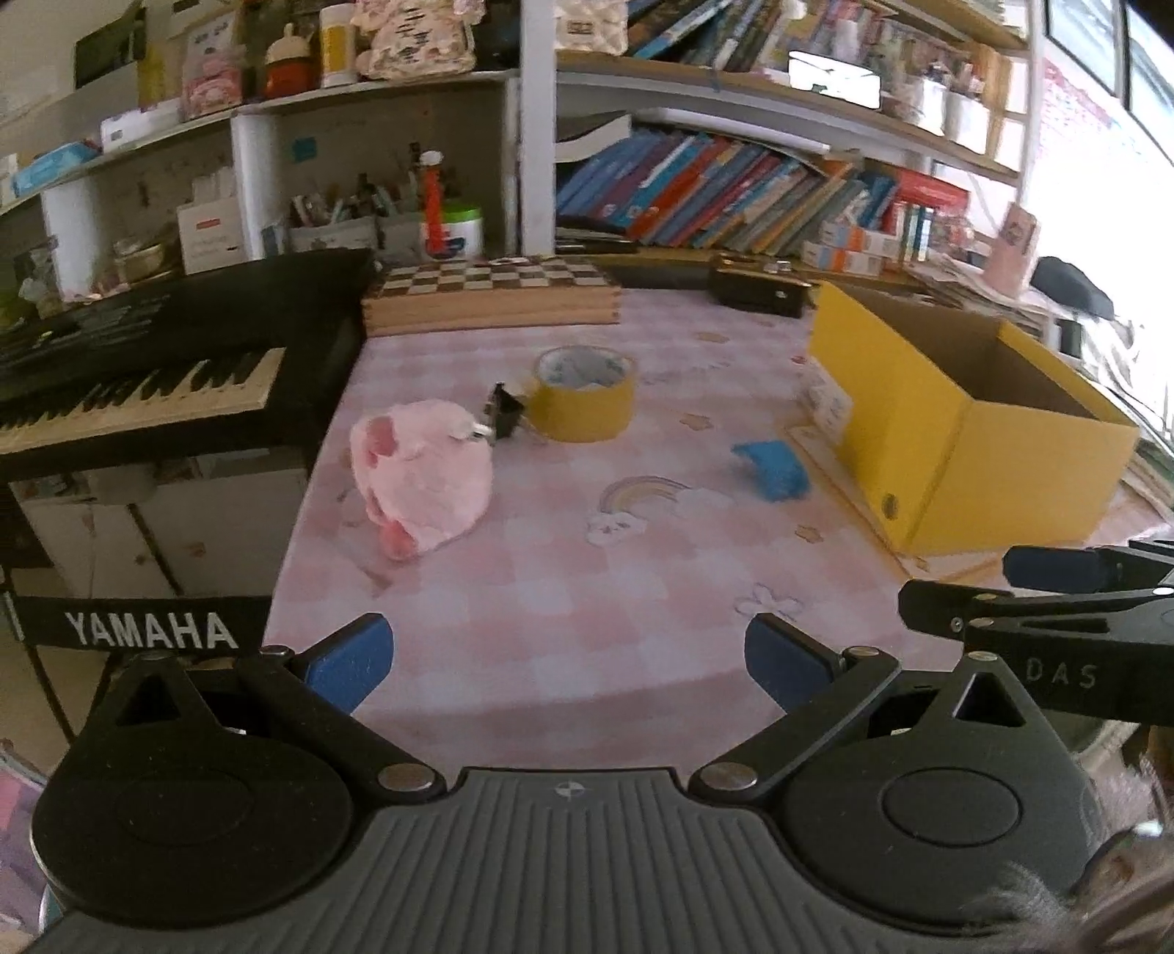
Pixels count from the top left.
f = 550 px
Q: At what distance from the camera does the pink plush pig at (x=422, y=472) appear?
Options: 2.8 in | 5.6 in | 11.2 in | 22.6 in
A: 11.2 in
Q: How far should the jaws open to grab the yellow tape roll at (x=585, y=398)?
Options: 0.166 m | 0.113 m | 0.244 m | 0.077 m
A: 0.077 m
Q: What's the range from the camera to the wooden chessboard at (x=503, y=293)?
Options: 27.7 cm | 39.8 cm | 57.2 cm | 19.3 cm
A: 57.2 cm
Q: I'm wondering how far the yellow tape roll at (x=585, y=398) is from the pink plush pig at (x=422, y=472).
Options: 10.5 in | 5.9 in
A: 5.9 in
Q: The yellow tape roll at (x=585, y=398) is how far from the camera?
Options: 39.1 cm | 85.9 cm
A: 39.1 cm
